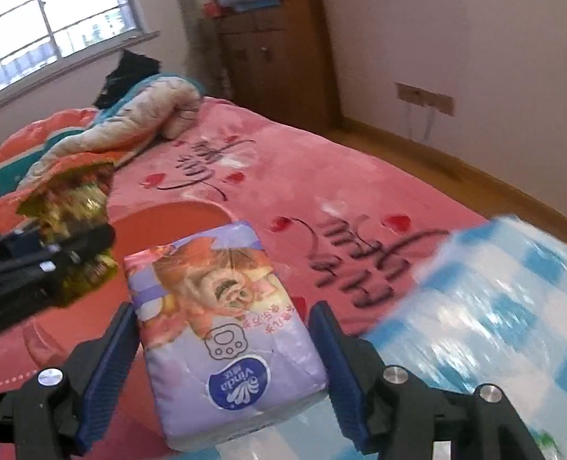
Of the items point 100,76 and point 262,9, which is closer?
point 262,9

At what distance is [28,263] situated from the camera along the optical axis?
133mm

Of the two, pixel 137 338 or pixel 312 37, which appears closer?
pixel 137 338

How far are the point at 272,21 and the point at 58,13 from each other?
69.79 inches

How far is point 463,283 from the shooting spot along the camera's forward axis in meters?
0.35

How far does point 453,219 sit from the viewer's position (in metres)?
0.59

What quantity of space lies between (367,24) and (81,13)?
2.18 meters

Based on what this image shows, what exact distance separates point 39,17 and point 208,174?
2443 mm

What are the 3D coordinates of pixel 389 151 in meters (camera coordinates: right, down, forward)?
(0.599, -0.426, 1.820)

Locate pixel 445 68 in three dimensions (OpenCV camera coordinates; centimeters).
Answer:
(75.9, -71.0, 130.2)

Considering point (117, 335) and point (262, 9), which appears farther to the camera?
point (262, 9)

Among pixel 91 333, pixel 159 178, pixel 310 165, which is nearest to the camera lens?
pixel 91 333

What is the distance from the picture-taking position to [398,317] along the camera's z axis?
353 millimetres

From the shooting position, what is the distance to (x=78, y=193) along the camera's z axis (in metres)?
0.19

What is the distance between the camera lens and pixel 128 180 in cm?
95.7

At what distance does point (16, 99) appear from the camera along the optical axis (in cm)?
185.4

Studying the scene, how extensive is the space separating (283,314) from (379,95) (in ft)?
6.23

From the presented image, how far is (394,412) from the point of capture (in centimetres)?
7.0

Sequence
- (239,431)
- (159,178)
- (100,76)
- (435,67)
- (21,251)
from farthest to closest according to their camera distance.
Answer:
(100,76) → (435,67) → (159,178) → (21,251) → (239,431)

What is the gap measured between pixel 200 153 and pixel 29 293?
0.93 m

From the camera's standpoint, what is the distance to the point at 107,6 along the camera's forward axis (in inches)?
81.54

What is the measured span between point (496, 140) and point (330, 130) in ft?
3.58

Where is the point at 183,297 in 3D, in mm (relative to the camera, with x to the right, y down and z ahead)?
(-32, 22, 106)
